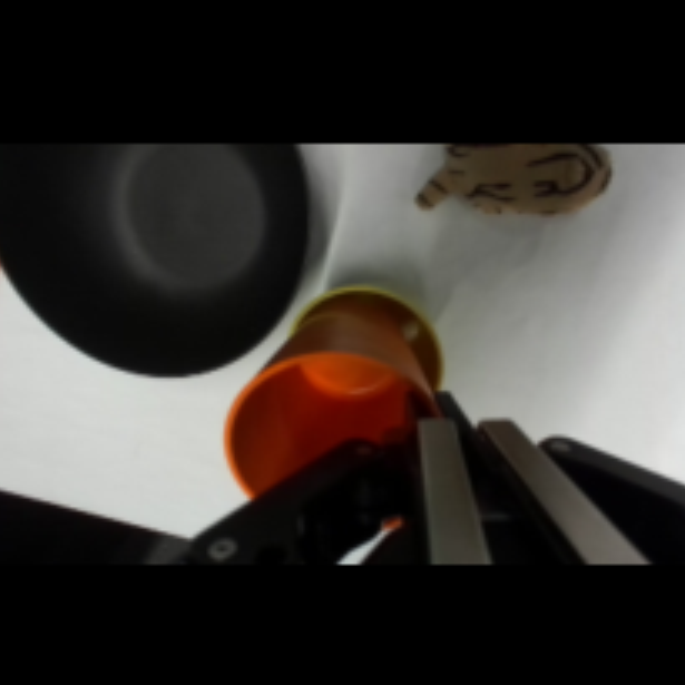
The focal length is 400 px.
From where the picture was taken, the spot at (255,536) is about 8.1 cm away.
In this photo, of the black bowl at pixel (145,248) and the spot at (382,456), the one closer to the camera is the spot at (382,456).
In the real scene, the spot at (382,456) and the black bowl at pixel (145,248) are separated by 23.1 cm, point to point.
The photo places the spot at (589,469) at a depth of 9.6 cm.
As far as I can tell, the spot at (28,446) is 33.2 cm from the camera.
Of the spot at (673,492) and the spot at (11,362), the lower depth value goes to the spot at (673,492).
